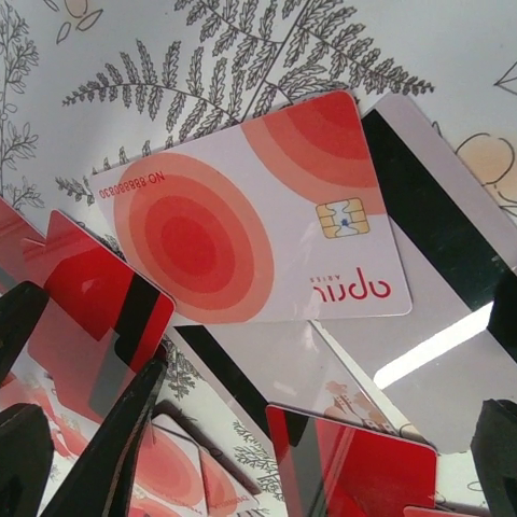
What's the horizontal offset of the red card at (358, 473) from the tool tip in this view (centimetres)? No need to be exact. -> About 3 cm right.
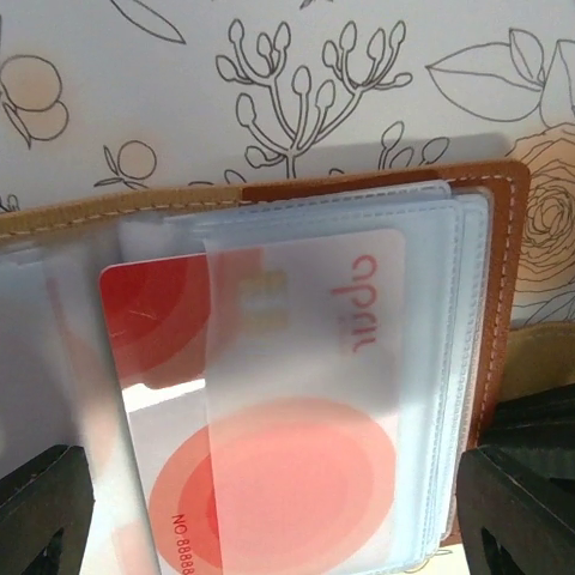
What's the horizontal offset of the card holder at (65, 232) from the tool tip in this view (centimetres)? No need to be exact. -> About 4 cm left.
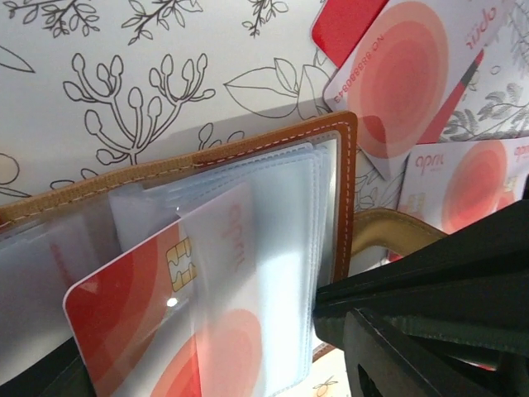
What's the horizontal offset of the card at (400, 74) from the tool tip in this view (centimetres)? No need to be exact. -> About 6 cm right.
